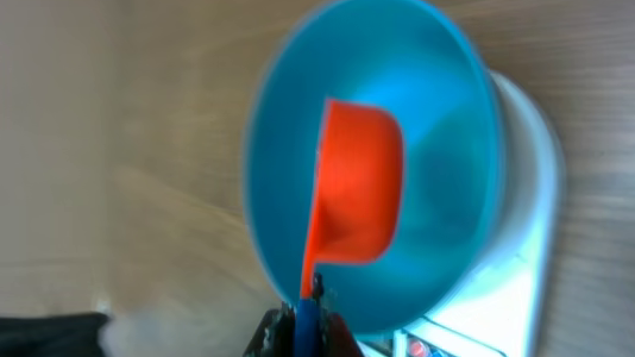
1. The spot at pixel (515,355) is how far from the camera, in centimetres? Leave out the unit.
20.1
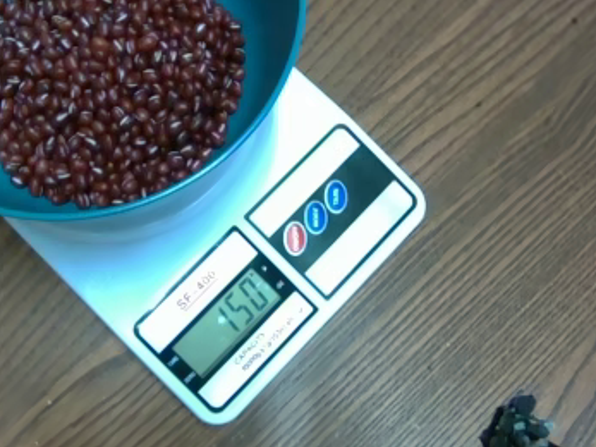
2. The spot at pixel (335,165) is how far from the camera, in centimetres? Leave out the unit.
27.6
